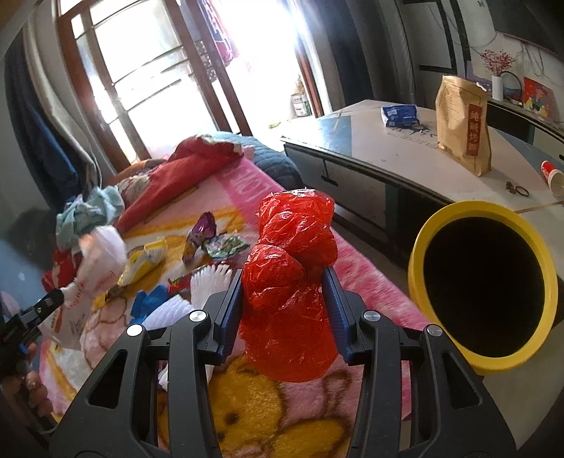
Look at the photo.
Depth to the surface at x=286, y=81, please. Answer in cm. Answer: 234.6 cm
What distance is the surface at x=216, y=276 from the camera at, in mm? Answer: 211 mm
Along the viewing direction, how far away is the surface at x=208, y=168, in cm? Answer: 50.7 cm
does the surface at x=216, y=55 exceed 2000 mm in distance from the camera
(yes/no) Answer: no
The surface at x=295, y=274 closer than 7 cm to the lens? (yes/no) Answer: no
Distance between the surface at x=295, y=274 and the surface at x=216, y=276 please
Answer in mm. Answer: 130 mm
